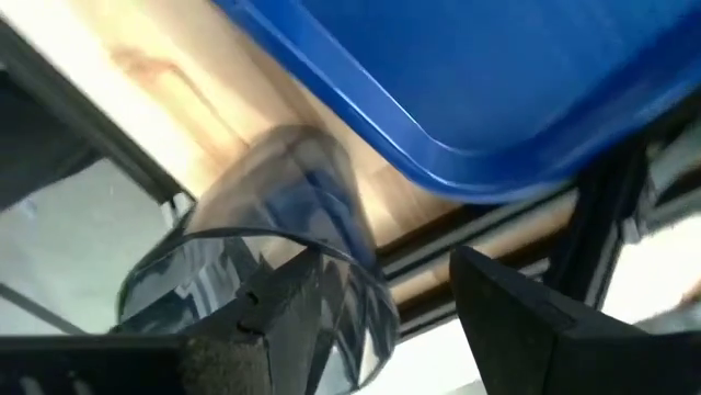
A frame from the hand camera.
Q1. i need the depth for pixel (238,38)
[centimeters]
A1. It's roughly 16.9cm from the lens.

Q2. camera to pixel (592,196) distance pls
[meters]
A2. It's about 0.175m away.

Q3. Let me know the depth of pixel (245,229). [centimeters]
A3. Maybe 10.8cm.

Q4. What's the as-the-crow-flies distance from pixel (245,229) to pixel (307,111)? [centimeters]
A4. Around 9.9cm, point to point.

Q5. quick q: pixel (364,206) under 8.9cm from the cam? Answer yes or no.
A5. no

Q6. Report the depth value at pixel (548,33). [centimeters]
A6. Estimated at 17.0cm.

